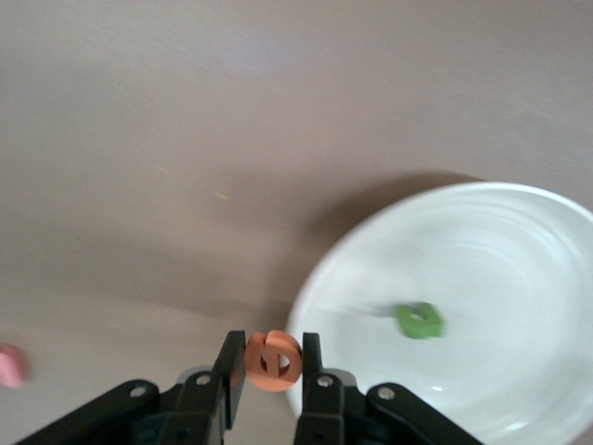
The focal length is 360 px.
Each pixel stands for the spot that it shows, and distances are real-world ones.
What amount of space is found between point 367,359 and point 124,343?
0.15 m

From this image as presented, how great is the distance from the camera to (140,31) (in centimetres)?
17.1

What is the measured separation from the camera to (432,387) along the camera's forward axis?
23.1 cm

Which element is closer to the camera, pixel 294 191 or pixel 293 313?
pixel 294 191

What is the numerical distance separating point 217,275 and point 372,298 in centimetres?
9.2

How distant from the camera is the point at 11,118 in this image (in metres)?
0.18

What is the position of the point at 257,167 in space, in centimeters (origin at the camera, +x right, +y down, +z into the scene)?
(-2.2, -3.0, 19.1)

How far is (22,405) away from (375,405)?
24.3cm

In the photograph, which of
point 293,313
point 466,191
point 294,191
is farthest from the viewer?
point 293,313

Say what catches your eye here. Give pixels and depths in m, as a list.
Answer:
- beige plate [519, 278]: 0.210 m

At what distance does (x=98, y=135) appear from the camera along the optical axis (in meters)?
0.18

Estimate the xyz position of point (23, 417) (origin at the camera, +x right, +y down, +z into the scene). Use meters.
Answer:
(-0.179, 0.126, 0.231)

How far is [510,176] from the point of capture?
0.20 meters

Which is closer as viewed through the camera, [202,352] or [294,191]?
[294,191]

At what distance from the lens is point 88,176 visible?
189 mm

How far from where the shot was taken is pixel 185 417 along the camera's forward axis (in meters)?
0.10

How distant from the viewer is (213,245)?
0.20 metres

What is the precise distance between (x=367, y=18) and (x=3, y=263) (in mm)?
237
